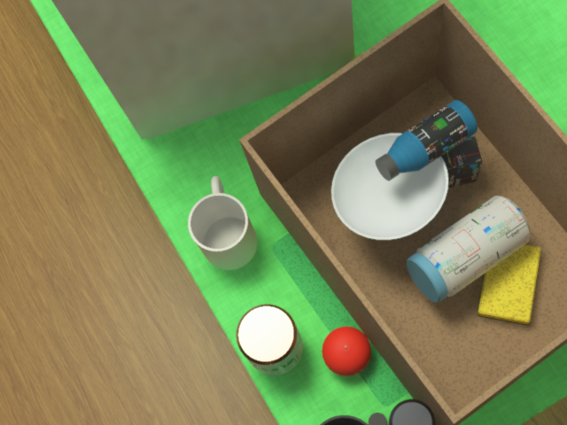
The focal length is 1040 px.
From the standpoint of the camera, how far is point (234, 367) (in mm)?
1983

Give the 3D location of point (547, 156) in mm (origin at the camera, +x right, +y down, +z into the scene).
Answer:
(318, -68, 1239)

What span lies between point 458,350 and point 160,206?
443mm

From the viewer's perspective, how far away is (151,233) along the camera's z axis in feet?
6.79

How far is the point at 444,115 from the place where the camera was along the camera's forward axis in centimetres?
123.2

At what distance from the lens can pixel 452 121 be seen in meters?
1.23

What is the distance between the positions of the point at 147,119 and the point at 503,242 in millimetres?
493

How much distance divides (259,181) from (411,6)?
0.37 meters

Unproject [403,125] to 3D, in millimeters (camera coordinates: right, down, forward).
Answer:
(165, -120, 1417)

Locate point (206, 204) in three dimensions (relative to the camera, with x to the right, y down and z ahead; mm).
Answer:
(-98, -10, 1326)

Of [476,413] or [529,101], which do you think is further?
[476,413]

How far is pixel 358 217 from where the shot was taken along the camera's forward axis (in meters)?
1.28

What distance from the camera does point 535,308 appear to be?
133.2cm

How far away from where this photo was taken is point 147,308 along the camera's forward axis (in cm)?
203.0

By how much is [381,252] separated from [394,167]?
188mm

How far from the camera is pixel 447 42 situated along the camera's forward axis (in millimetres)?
1298

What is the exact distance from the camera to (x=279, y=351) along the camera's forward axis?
48.78 inches

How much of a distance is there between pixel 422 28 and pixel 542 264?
350 millimetres

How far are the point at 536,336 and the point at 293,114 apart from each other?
42.7 centimetres
